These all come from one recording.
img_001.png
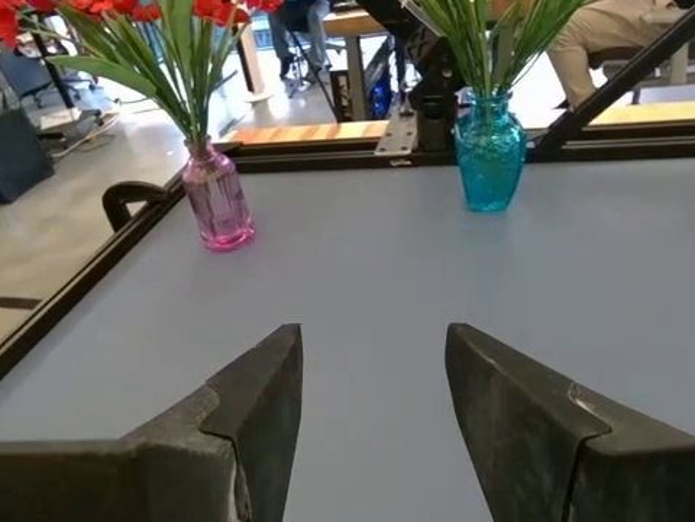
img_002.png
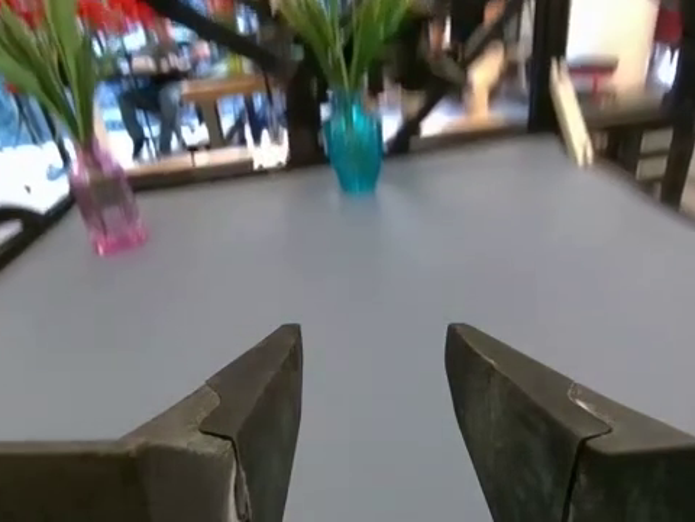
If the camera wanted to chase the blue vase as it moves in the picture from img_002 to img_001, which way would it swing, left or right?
right
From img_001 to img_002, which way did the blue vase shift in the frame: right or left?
left
